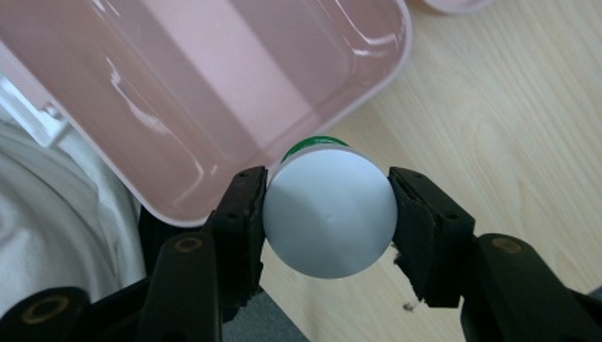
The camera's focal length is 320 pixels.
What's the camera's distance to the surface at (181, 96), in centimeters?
26.9 cm
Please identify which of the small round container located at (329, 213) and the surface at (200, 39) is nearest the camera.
the small round container located at (329, 213)
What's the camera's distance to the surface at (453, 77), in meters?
0.268 m
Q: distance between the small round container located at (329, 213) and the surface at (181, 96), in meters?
0.234 m
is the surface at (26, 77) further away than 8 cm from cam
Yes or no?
yes
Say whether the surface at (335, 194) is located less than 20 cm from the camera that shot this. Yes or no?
yes
